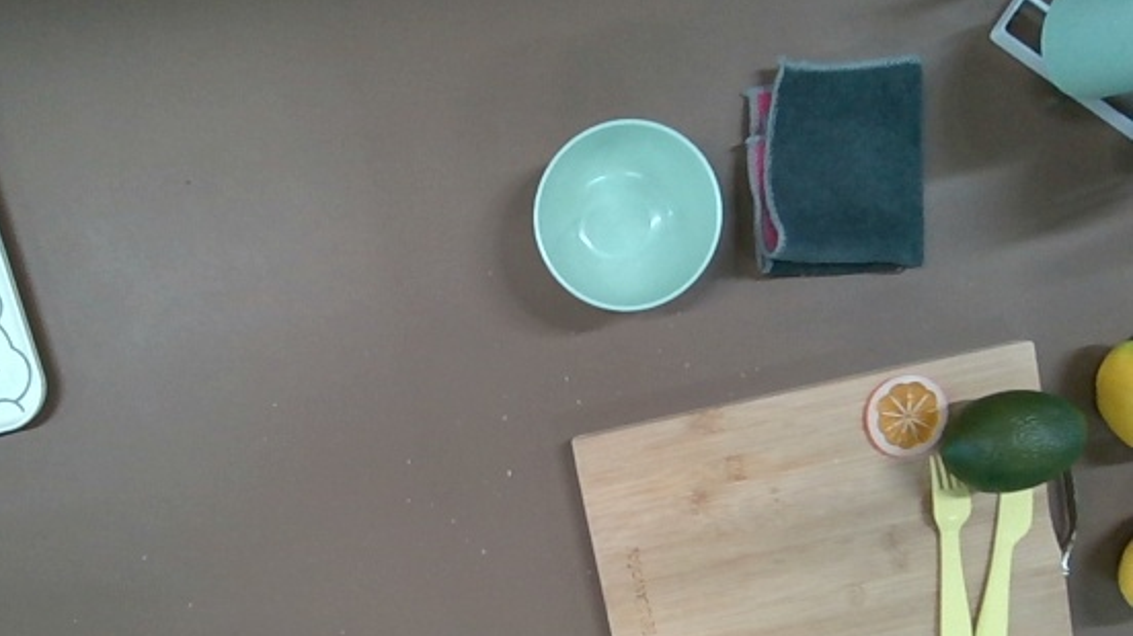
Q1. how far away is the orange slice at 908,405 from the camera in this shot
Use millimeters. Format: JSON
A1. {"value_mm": 550}

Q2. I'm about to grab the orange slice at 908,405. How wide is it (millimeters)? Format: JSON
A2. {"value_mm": 56}

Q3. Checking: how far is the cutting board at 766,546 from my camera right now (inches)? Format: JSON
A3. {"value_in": 22.5}

